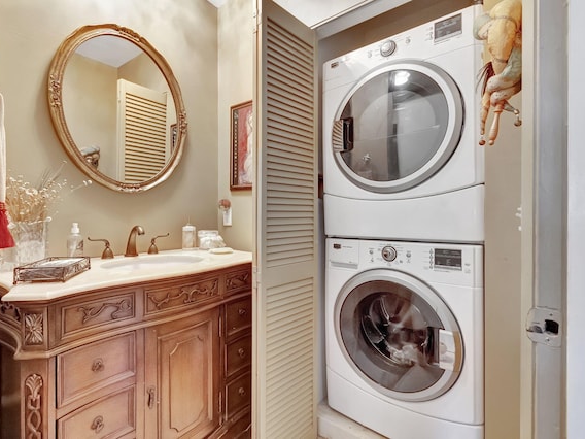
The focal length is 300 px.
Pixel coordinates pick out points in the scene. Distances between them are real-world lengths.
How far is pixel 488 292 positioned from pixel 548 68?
2.79 ft

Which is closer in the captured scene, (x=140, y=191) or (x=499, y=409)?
(x=499, y=409)

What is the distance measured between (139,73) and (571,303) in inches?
79.7

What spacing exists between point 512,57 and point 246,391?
67.4 inches

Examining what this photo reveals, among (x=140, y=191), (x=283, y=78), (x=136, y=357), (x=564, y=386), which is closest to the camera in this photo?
(x=564, y=386)

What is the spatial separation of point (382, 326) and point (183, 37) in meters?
2.11

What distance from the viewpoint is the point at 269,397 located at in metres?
1.22

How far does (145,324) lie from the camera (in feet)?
3.57

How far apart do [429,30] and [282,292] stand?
4.06 feet

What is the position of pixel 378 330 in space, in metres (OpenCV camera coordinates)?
(0.40, 0.52, 1.39)

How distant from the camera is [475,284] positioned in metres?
1.12

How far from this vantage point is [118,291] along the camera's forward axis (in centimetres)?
103

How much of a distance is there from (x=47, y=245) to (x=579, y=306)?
178 centimetres

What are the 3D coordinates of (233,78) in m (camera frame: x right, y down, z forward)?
(-0.42, -1.00, 2.09)

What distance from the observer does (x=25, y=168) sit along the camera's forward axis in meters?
1.28

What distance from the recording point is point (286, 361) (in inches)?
51.9

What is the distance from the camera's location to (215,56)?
2.14m

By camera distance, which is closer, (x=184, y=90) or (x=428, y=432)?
(x=428, y=432)

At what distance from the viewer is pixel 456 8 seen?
1.54 meters

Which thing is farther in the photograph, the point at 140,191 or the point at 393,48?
the point at 140,191

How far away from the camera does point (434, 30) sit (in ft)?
3.96

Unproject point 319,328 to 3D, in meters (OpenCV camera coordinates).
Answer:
(0.14, 0.57, 1.57)

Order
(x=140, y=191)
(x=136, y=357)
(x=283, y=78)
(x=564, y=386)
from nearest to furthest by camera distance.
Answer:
1. (x=564, y=386)
2. (x=136, y=357)
3. (x=283, y=78)
4. (x=140, y=191)
